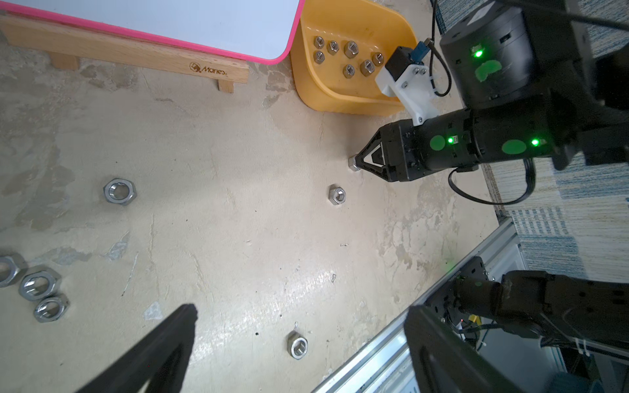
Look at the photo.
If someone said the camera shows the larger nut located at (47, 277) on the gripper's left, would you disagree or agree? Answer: Agree
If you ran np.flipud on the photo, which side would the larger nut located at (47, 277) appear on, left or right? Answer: Left
